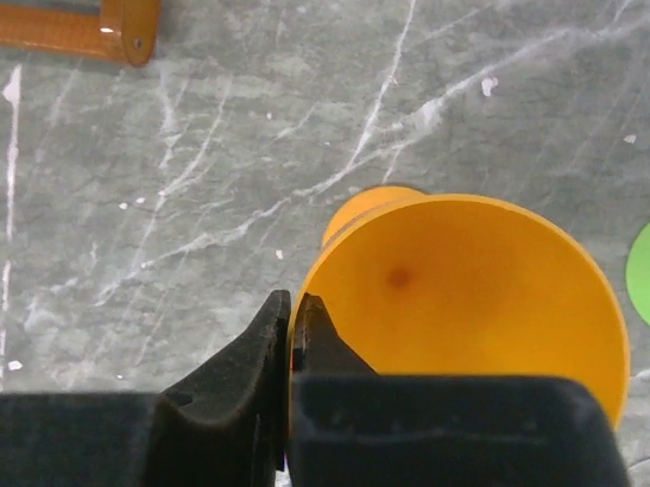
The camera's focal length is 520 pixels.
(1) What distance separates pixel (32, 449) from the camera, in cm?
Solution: Roughly 3.1 cm from the viewpoint.
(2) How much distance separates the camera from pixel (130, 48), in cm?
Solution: Its depth is about 25.3 cm.
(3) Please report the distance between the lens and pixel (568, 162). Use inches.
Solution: 10.5 in.
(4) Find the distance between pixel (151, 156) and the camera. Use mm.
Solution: It's roughly 285 mm from the lens.
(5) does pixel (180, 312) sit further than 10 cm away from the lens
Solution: yes
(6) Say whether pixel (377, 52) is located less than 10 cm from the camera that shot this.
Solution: no
